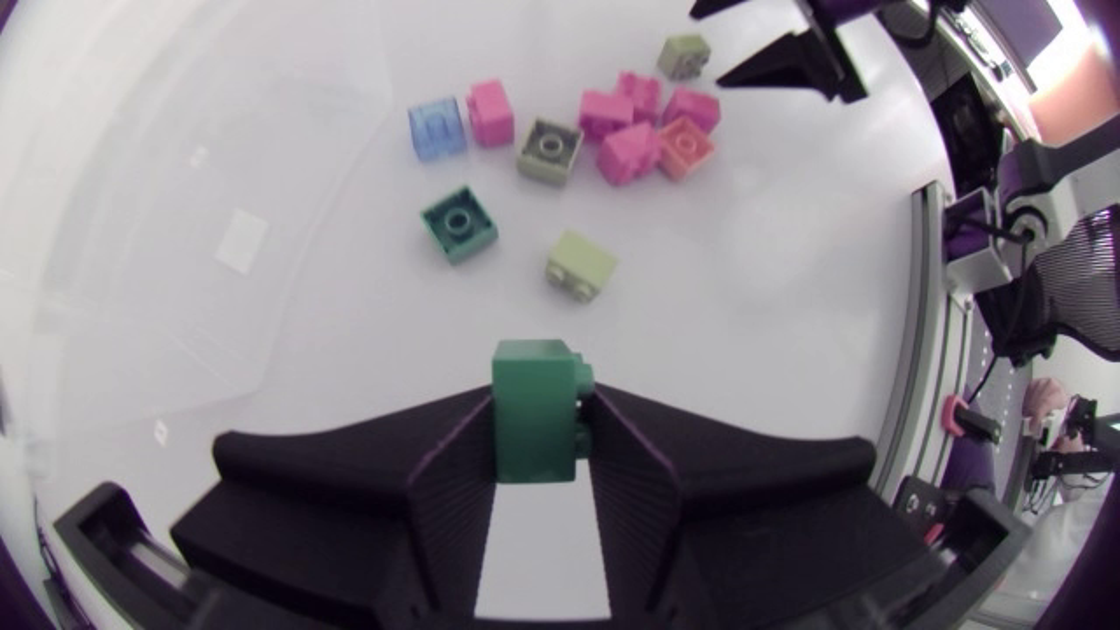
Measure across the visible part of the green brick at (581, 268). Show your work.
Real span ≈ 3.1 cm
Edges: (551, 249), (604, 283)
Apparent span = √((604 − 551)² + (283 − 249)²) = 63 px
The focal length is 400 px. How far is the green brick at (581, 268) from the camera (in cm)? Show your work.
Distance from the camera = focal length × real span / apparent span = 400 × 3.1 / 63 = 19.7 cm
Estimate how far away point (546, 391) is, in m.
0.087
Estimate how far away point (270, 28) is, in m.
0.268
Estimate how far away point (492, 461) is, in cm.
8.5
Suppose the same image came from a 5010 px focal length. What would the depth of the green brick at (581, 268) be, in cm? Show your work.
Distance from the camera = focal length × real span / apparent span = 5010 × 3.1 / 63 = 246.5 cm
